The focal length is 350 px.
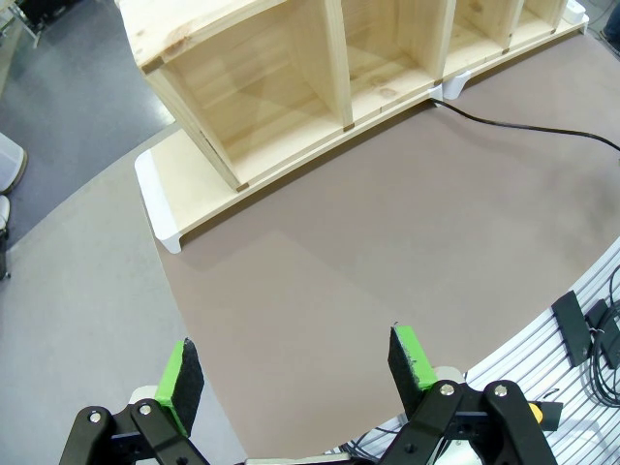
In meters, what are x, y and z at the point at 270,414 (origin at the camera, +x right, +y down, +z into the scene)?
(-0.058, 0.264, 0.479)

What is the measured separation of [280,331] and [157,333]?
105.7 centimetres

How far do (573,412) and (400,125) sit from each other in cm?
67.4

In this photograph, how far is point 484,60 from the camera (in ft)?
1.773

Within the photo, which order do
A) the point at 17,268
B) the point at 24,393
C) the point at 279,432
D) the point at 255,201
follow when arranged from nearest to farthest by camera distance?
the point at 279,432
the point at 255,201
the point at 24,393
the point at 17,268

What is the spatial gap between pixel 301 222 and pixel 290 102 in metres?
0.203

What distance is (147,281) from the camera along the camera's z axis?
1.429m

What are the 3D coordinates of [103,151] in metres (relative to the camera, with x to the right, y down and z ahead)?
(-1.184, -0.494, 1.730)

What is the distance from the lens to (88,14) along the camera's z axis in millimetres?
2375

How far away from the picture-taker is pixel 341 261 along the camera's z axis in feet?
1.753

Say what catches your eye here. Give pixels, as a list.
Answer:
- cable (523,127)

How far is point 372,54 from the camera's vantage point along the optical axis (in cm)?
56.2

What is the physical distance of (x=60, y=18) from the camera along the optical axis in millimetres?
2527

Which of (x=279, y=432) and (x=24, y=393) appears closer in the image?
(x=279, y=432)

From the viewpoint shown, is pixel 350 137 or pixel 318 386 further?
pixel 350 137

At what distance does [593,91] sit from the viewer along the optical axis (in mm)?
554

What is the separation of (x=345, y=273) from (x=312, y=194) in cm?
14.3

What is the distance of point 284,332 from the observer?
515 mm
